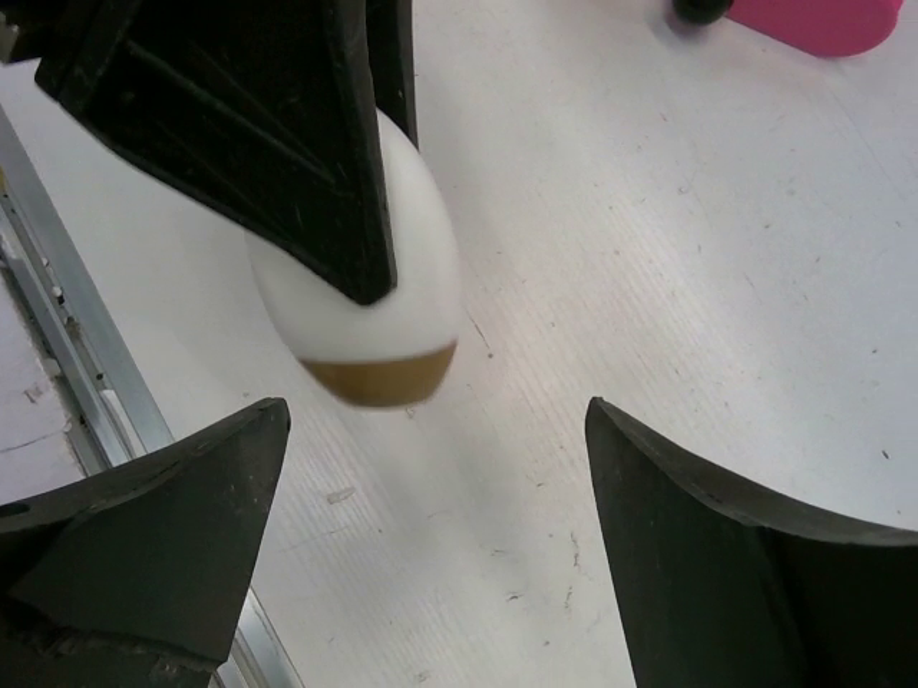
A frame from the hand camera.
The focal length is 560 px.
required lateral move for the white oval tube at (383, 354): left
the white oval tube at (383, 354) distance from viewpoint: 7 inches
